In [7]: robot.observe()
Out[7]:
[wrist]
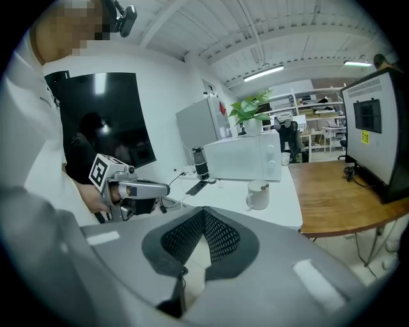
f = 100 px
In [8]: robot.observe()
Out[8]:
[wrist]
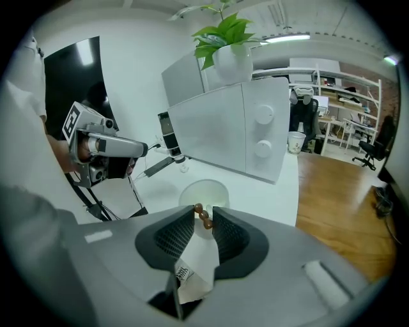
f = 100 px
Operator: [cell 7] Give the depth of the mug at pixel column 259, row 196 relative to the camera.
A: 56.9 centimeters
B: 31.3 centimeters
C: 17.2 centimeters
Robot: B
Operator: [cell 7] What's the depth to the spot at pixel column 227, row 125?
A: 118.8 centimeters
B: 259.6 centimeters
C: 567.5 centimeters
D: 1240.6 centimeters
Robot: A
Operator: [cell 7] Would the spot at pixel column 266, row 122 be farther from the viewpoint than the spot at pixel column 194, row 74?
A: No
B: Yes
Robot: B
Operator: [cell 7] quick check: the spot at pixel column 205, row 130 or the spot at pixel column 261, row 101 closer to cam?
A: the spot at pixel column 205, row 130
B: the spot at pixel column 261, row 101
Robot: B
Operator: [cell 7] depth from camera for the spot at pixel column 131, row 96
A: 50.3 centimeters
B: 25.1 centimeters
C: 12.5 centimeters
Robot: A
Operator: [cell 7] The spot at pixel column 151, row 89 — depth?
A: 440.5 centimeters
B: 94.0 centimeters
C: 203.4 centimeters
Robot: B
